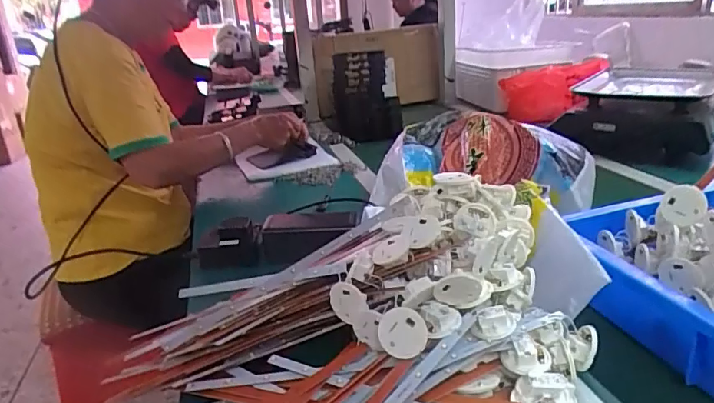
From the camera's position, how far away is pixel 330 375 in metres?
0.42

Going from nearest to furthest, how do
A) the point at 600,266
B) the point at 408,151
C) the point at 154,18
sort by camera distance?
the point at 600,266 < the point at 408,151 < the point at 154,18

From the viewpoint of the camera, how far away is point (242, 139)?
1.07 m

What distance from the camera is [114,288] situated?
1.45 meters

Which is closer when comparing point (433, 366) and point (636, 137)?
point (433, 366)

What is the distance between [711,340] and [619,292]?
3.39 inches

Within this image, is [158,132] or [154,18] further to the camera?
[154,18]

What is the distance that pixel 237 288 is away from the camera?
572 mm

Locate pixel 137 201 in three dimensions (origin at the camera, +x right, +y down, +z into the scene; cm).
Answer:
(-44.4, 0.1, 102.9)

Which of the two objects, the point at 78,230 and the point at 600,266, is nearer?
the point at 600,266

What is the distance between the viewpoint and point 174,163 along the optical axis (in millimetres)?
945

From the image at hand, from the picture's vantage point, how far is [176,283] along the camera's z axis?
1.42 metres

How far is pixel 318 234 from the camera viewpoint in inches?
26.24

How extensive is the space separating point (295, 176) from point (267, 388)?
2.101 feet

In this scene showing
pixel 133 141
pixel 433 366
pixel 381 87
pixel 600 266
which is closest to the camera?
pixel 433 366

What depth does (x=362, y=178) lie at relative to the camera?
3.436 feet

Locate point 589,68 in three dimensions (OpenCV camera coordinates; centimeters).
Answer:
(57.2, -32.6, 125.1)

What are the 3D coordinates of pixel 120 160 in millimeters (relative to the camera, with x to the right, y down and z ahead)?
(-432, -75, 926)

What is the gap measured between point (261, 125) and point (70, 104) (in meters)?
0.36

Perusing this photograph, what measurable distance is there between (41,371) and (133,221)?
1113mm

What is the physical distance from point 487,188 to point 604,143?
0.71 meters

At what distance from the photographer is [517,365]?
40.4 cm

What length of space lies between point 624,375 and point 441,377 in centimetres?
19.7
